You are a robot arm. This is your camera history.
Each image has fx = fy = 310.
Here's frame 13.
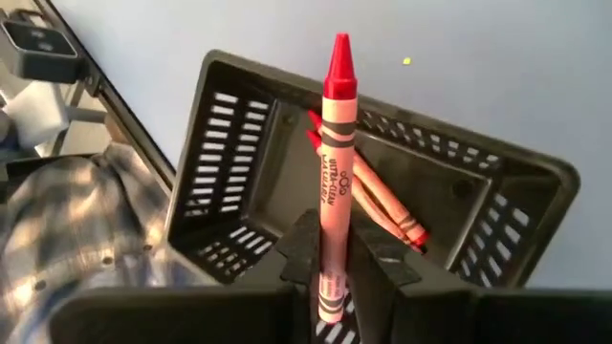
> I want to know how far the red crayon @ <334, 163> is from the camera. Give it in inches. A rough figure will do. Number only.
3
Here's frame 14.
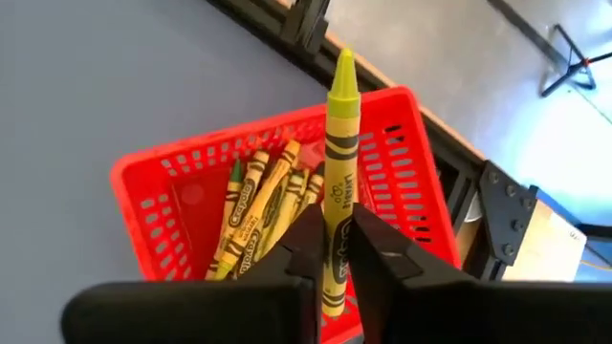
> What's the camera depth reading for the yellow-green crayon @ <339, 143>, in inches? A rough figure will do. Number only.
3
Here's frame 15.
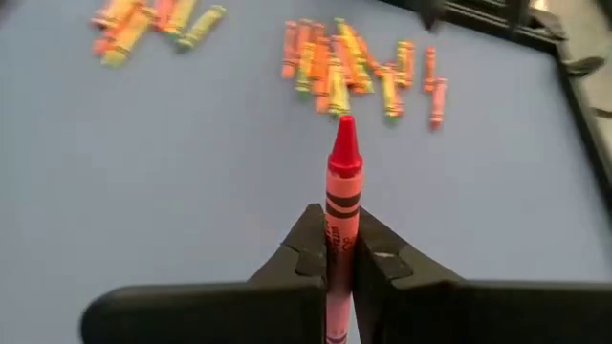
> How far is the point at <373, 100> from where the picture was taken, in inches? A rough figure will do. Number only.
15
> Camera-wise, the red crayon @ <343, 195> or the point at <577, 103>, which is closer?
red crayon @ <343, 195>
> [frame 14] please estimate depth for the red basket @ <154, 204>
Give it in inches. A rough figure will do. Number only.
6
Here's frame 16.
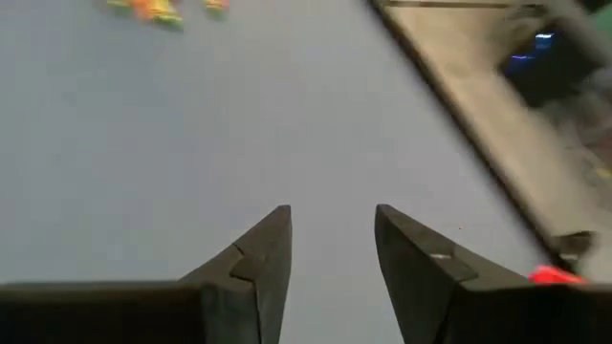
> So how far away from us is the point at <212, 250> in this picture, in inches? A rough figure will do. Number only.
10
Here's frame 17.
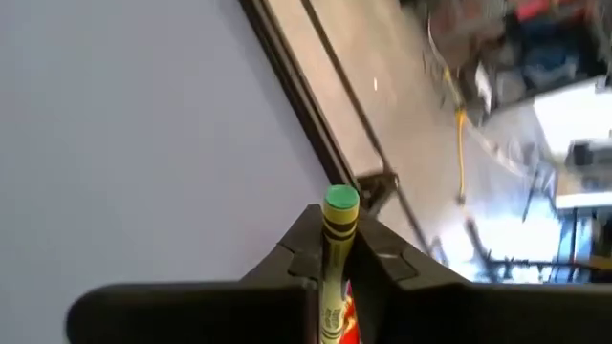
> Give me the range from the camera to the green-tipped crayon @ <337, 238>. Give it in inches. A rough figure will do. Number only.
3
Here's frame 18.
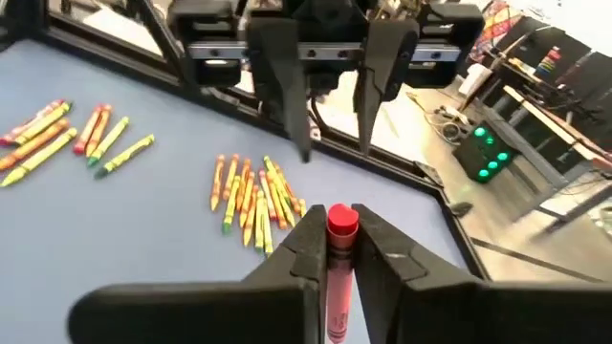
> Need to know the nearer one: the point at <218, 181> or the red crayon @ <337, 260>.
red crayon @ <337, 260>
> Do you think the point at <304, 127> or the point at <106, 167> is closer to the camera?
point at <304, 127>
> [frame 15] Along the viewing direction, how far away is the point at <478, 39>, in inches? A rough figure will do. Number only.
19
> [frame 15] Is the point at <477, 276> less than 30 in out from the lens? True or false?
true
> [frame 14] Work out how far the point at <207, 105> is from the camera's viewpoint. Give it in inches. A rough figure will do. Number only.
8
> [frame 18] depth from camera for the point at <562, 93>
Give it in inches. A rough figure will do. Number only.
132
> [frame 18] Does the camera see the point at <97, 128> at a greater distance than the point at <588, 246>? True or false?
false
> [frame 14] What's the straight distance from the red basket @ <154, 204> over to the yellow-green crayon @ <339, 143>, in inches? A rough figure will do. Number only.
4
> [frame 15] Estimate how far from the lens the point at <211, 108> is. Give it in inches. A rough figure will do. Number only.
13
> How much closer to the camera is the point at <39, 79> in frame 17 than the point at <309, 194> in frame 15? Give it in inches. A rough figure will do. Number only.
4
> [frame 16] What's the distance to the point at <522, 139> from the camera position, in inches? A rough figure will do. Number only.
86
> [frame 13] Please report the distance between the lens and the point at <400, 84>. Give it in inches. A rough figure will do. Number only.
6
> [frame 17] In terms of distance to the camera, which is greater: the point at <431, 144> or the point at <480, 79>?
point at <480, 79>
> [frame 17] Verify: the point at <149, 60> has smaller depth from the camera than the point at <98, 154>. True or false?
false
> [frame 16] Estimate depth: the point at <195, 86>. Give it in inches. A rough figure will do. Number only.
13
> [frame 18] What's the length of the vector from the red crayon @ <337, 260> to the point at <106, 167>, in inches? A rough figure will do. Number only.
12
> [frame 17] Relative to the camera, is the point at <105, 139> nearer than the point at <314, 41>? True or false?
true
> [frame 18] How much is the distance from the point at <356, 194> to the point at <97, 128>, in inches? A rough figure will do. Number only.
15
